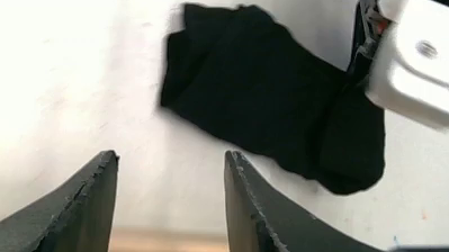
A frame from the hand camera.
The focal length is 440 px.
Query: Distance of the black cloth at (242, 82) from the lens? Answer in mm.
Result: 315 mm
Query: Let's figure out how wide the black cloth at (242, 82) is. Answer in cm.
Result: 8.7 cm
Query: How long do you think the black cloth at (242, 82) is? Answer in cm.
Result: 16.7 cm
